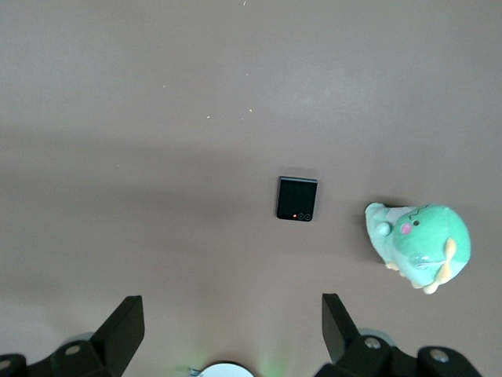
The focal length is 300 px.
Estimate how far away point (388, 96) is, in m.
0.542
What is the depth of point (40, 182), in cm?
61.7
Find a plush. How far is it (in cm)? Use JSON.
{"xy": [422, 243], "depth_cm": 43.0}
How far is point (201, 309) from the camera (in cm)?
66.7
